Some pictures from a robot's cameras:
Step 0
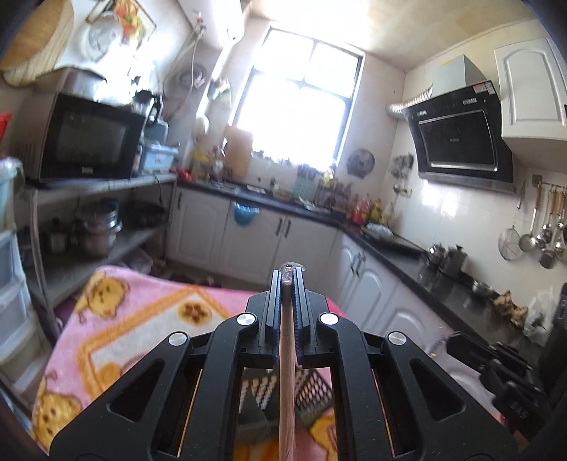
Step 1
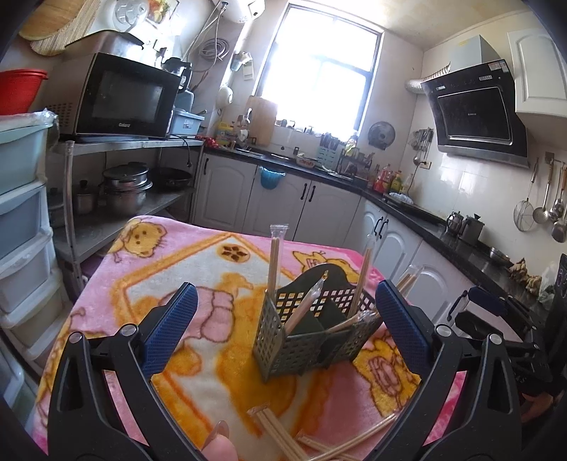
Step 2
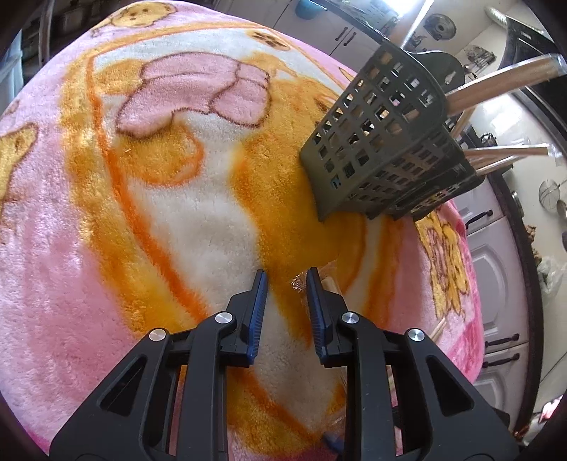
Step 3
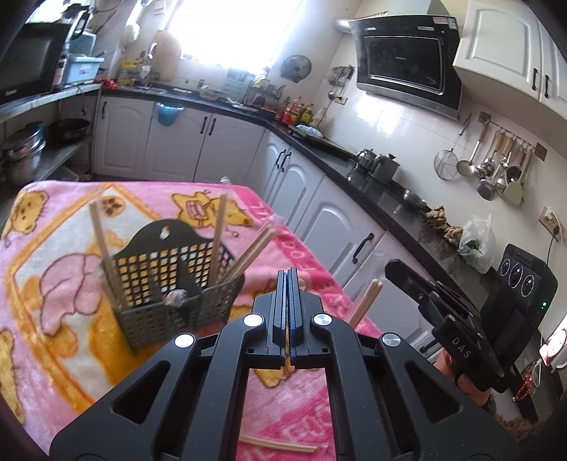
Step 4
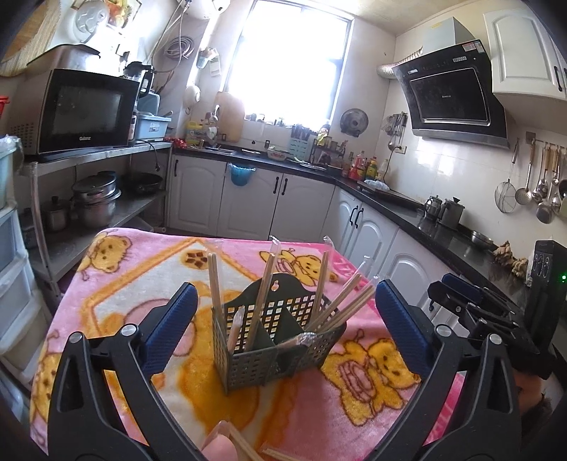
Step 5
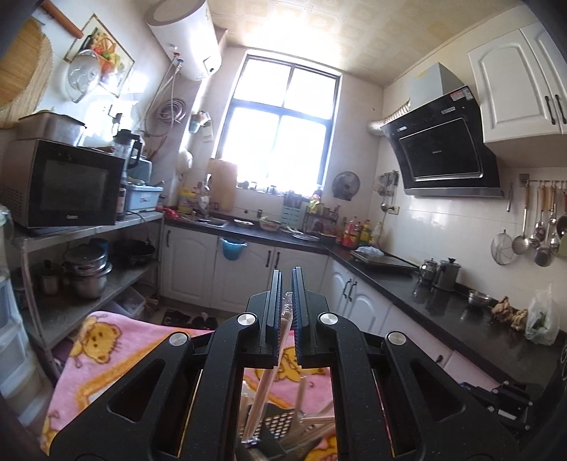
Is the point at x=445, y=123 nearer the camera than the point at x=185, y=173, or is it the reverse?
The point at x=445, y=123, by the look of it.
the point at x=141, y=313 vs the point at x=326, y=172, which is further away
The point at x=326, y=172, by depth.
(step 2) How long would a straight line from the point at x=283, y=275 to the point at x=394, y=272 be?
Around 11.6 centimeters, point to point.
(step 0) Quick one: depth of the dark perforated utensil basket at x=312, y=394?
Looks like 26.5 centimeters.
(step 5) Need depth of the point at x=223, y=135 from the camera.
I'd estimate 203.8 centimeters.
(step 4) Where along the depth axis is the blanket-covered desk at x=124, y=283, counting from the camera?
Its depth is about 36.5 centimeters.
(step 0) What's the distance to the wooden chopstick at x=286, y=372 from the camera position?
That's 10.6 centimeters.
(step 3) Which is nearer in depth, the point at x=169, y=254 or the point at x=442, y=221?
The point at x=169, y=254 is nearer.
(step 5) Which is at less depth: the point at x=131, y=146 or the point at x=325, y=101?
The nearer one is the point at x=131, y=146.
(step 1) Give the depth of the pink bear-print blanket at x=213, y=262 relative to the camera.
49.5 centimeters from the camera.
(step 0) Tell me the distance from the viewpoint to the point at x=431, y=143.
About 119.7 centimeters from the camera.
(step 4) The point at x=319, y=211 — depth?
Its depth is about 167.6 centimeters.
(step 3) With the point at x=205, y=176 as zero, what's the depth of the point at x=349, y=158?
-20.5 centimeters.
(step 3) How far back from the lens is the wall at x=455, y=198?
83.9 centimeters, roughly.
